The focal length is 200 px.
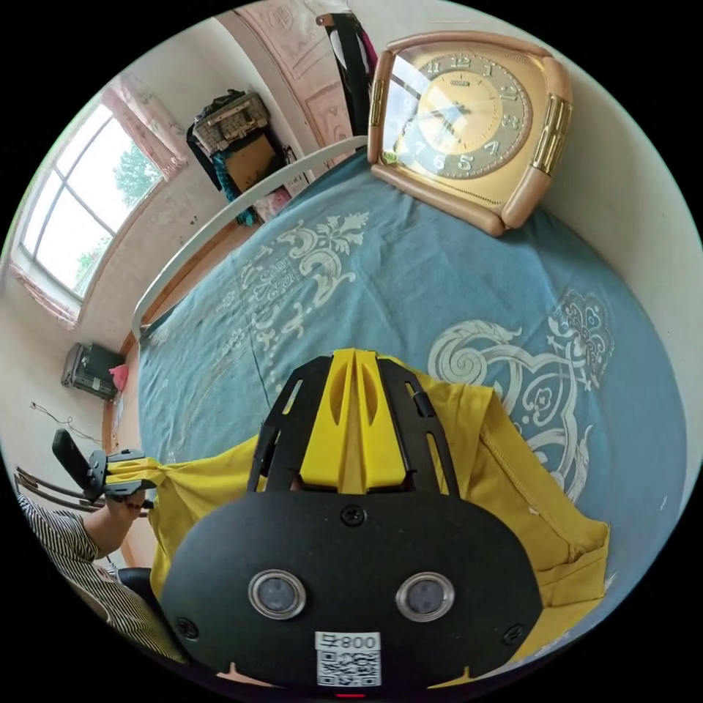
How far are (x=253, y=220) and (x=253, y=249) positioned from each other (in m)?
1.695

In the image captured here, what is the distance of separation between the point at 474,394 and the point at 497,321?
9.1cm

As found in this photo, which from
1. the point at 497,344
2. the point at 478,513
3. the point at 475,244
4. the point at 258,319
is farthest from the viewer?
the point at 258,319

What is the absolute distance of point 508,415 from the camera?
0.514 feet

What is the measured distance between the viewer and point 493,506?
0.128m

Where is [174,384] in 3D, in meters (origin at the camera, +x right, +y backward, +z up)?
(-0.360, -0.316, -0.055)

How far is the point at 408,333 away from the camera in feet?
0.712

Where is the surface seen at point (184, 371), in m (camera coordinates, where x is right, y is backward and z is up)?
(-0.332, -0.320, -0.028)

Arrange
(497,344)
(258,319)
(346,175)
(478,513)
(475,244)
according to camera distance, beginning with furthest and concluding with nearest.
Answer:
(346,175)
(258,319)
(475,244)
(497,344)
(478,513)

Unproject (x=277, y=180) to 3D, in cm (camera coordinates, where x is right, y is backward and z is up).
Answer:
(-17.2, -34.3, 40.0)

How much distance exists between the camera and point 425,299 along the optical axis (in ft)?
0.737

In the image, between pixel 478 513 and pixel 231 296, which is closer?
pixel 478 513

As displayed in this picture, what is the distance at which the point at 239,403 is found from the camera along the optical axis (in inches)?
9.98

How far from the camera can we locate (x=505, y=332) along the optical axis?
182 millimetres

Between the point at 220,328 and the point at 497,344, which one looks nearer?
the point at 497,344

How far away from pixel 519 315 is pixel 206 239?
61.0cm

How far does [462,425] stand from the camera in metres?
0.155

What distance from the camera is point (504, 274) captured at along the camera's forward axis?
0.202 metres

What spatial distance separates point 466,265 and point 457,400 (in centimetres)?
17.4

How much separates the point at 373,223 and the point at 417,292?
16.6cm

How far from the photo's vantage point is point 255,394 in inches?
9.86

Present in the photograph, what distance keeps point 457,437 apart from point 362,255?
10.31 inches

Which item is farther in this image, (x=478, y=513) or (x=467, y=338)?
(x=467, y=338)
